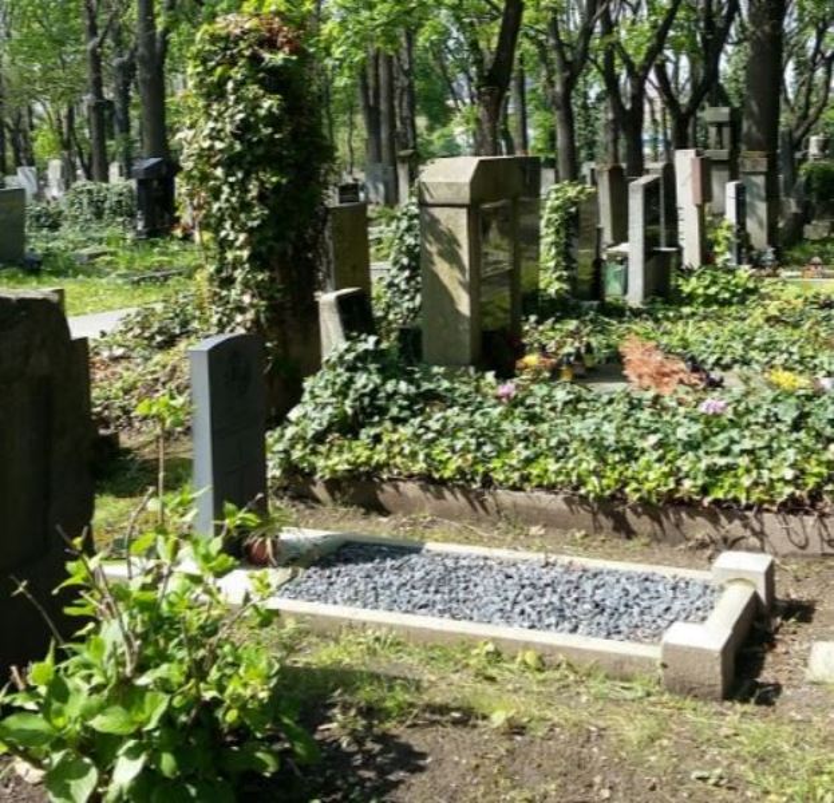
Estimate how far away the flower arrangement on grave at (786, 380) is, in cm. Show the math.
Edge pixels: (766, 375), (812, 386)
True size ≈ 32.4 cm
Size in the image = sqrt((812 - 766)^2 + (386 - 375)^2) = 47 px
Focal length ≈ 1310 px
Depth = focal length * true size / size in the image = 1310 * 32.4 / 47 = 903.1 cm
